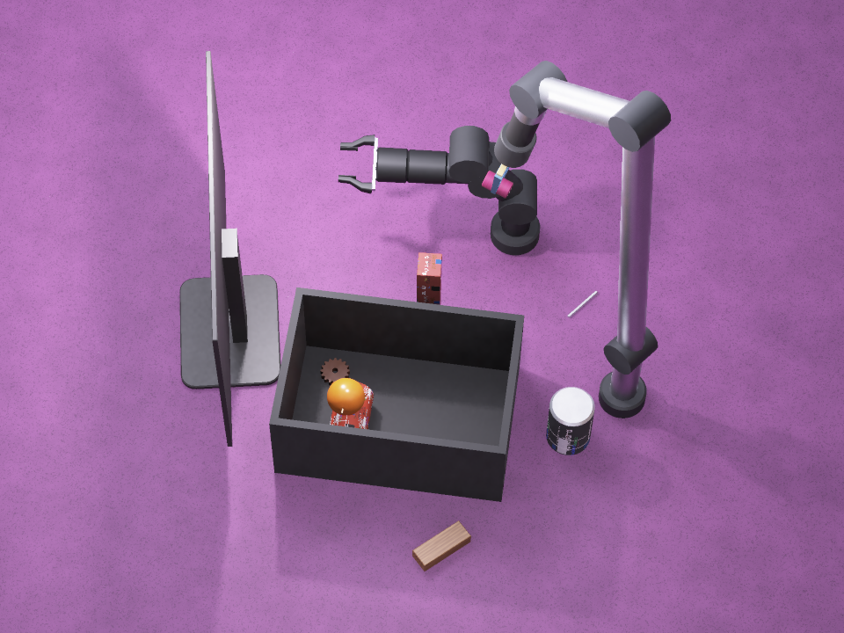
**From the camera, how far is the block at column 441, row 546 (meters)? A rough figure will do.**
Somewhere near 3.5 m.

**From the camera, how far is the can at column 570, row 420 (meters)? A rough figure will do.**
Somewhere near 3.5 m.

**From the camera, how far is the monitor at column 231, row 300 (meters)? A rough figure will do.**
Somewhere near 3.6 m.

